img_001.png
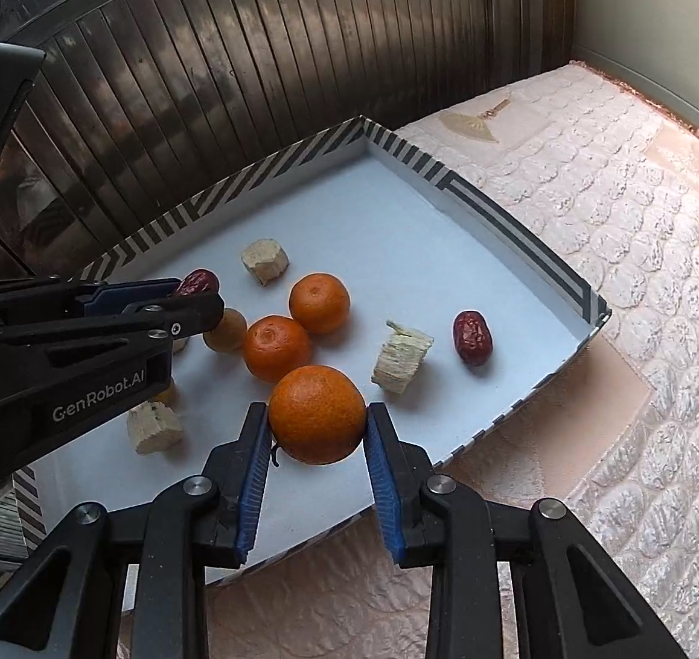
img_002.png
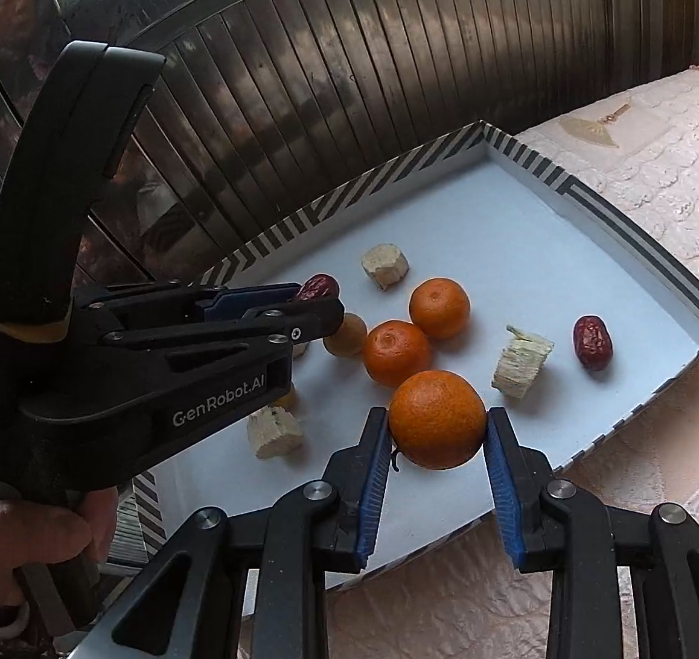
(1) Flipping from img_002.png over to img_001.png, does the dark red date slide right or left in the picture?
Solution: Left
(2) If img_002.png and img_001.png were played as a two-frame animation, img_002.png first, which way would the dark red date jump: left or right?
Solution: Left
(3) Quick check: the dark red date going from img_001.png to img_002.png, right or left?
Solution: Right
